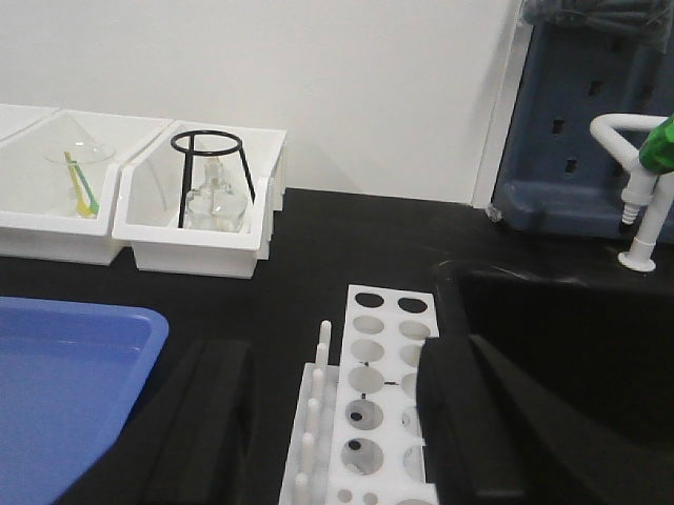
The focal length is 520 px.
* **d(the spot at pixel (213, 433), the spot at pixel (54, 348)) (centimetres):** 45.8
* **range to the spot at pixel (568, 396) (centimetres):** 70.6
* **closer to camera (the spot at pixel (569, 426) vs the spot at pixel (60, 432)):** spot at pixel (569, 426)
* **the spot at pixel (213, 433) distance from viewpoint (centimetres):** 8.0
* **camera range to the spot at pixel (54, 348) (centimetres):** 46.9
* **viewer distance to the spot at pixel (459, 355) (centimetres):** 10.3
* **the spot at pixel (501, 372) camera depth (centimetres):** 9.1
